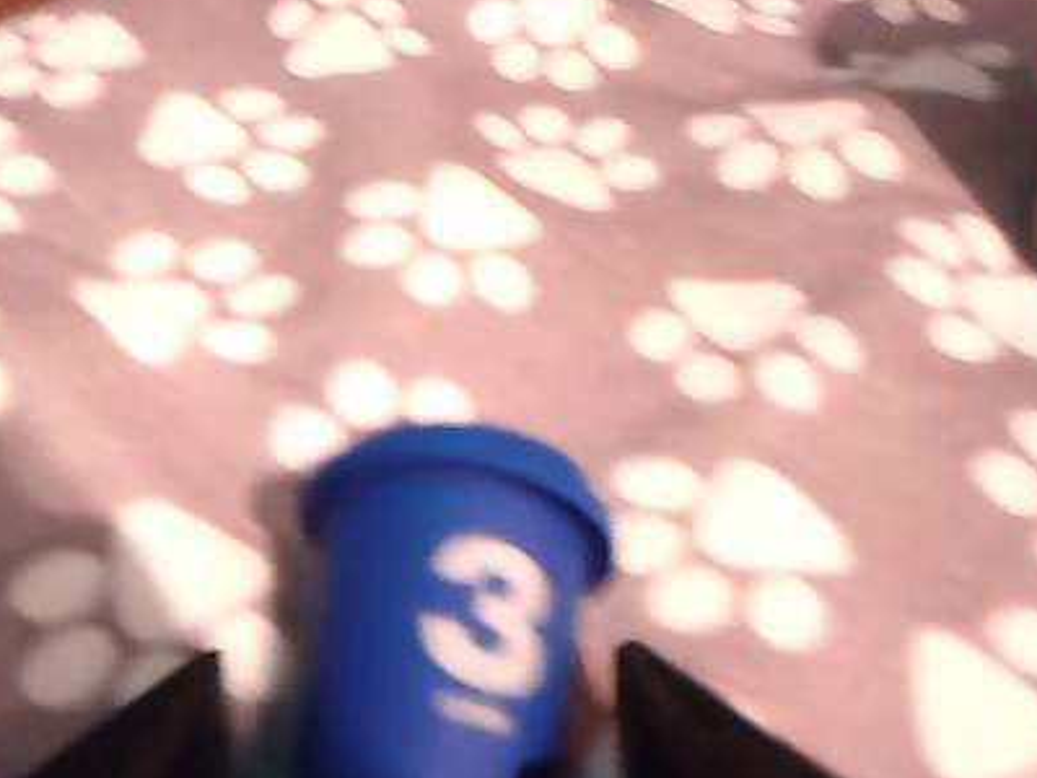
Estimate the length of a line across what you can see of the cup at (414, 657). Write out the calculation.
Real size ≈ 2.7 cm
Edge pixels: (314, 655), (573, 661)
Size in the image = √((573 − 314)² + (661 − 655)²) = 259 px
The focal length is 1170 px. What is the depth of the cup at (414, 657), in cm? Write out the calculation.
Distance = focal length × real size / size in the image = 1170 × 2.7 / 259 = 12.2 cm
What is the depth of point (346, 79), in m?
0.221
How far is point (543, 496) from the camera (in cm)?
12.3
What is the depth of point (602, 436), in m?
0.167
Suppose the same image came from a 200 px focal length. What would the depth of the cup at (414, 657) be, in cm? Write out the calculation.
Distance = focal length × real size / size in the image = 200 × 2.7 / 259 = 2.1 cm
